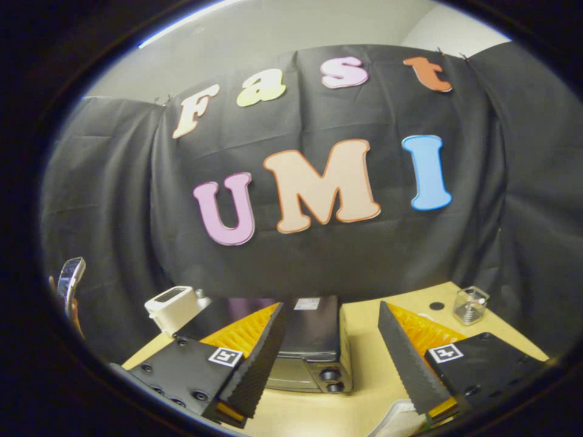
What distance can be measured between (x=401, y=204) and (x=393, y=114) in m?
0.391

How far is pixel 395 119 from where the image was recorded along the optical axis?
0.565 m

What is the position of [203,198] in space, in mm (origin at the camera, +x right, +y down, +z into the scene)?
(-383, -97, 794)

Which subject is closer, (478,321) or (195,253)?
(478,321)

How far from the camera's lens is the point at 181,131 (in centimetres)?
81.3

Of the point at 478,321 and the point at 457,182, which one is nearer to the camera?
the point at 478,321

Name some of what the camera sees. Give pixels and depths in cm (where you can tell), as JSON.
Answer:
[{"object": "clear glass jar", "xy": [470, 305]}, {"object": "white appliance", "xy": [172, 308]}, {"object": "pale wooden bench", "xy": [361, 358], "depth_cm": 34.4}, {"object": "dark toaster oven", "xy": [313, 346], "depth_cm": 24.4}]

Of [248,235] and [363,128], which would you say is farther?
[248,235]

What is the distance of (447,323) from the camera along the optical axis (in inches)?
13.98

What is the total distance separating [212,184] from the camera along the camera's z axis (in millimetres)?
774

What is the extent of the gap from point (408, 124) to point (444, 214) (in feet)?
1.343

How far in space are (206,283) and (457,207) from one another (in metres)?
1.133

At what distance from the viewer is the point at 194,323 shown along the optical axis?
34.9 centimetres

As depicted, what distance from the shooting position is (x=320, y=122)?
634 millimetres

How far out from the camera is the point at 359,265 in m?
0.664

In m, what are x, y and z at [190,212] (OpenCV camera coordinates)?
(-0.462, -0.034, 0.820)

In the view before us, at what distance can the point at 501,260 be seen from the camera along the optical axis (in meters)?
0.478

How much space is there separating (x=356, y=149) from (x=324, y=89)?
328 millimetres
